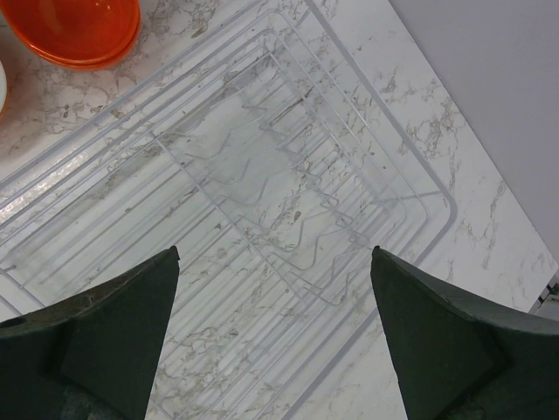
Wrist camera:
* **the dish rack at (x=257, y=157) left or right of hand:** left
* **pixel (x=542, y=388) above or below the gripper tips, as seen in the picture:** below
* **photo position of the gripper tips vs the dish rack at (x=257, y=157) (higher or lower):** lower
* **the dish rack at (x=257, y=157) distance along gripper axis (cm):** 24.5
